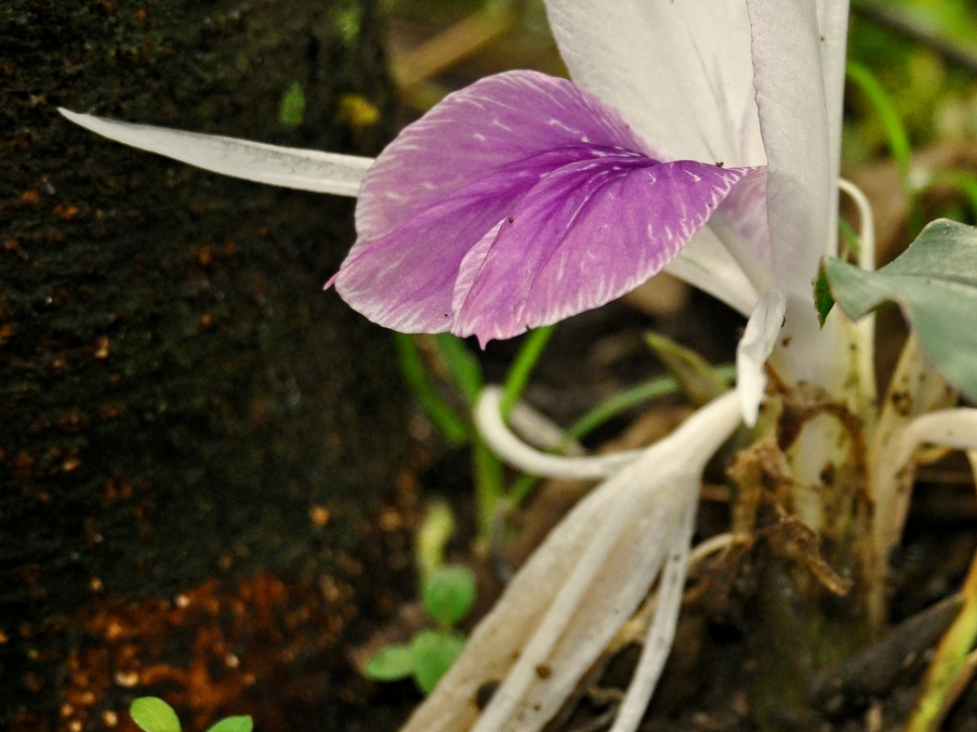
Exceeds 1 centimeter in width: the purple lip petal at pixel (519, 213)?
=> Yes
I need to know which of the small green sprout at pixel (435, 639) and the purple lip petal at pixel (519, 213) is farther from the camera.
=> small green sprout
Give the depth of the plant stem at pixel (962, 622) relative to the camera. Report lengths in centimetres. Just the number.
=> 23
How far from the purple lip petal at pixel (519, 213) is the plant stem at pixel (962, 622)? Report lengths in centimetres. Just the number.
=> 8
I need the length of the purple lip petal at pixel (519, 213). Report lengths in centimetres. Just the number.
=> 4
